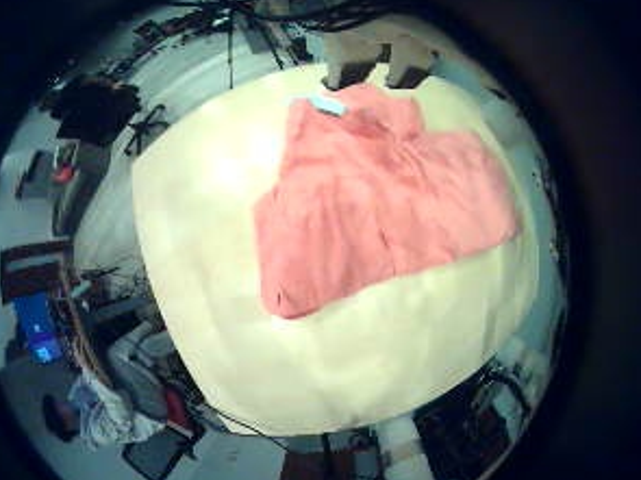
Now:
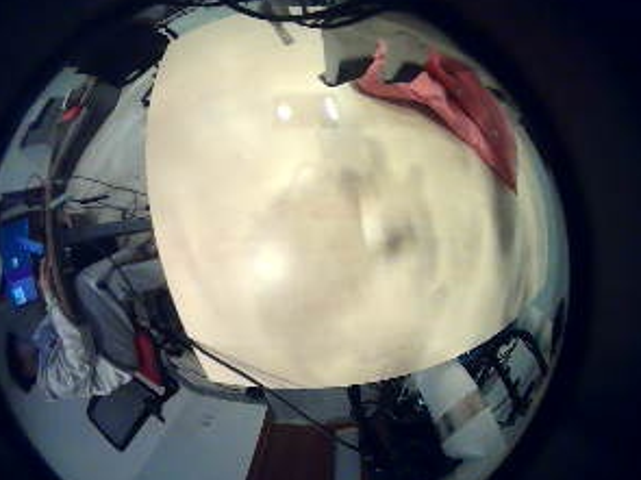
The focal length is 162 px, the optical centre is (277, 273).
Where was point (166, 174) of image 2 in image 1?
[181, 333]
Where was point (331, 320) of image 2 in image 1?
[290, 407]
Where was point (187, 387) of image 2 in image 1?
[213, 429]
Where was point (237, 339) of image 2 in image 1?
[243, 414]
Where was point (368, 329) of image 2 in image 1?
[313, 410]
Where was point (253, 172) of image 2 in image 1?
[231, 345]
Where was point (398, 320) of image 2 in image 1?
[331, 406]
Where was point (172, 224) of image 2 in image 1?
[194, 361]
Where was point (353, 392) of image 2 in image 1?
[323, 436]
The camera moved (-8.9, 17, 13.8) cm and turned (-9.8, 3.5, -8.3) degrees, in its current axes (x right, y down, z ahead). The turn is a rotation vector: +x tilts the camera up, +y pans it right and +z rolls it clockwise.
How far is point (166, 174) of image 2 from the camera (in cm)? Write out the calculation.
Same point in image 1: (181, 333)
Lens distortion: too large to triangulate
Depth by eye ≈ 16.0 cm
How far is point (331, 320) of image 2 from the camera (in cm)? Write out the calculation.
Same point in image 1: (290, 407)
Lens distortion: too large to triangulate
Depth by eye ≈ 17.5 cm
